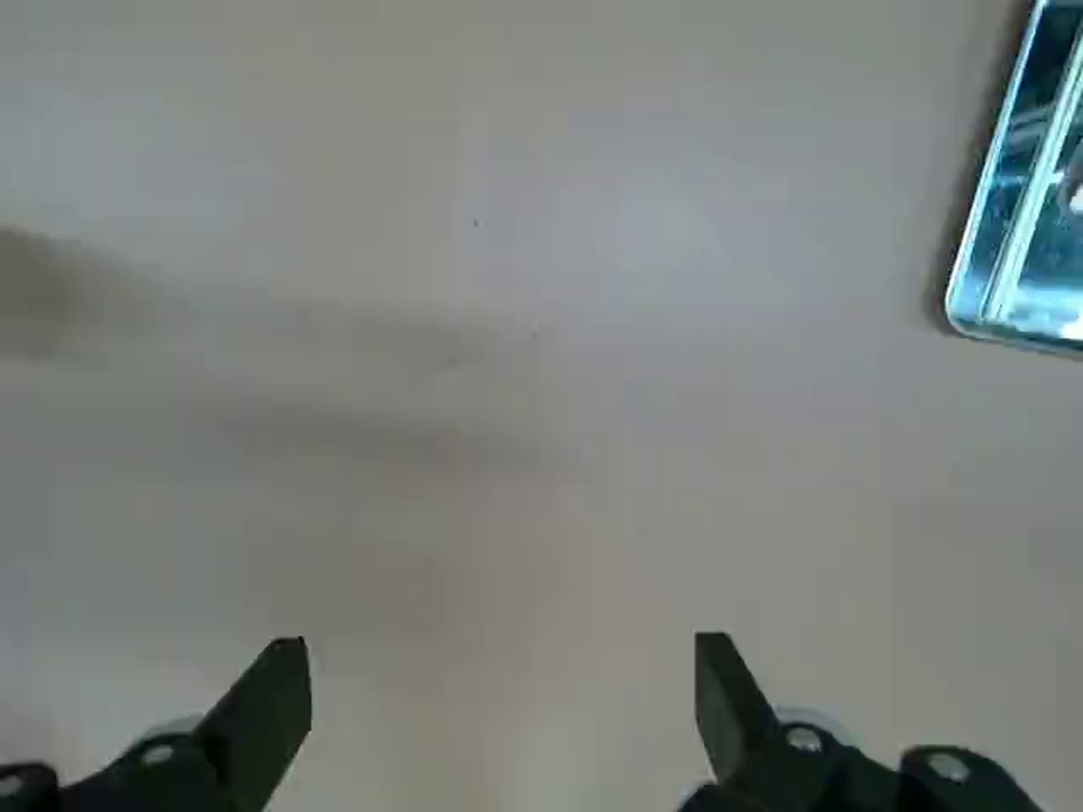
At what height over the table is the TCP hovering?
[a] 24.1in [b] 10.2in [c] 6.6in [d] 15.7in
[d] 15.7in

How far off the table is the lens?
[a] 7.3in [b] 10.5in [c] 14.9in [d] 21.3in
[d] 21.3in

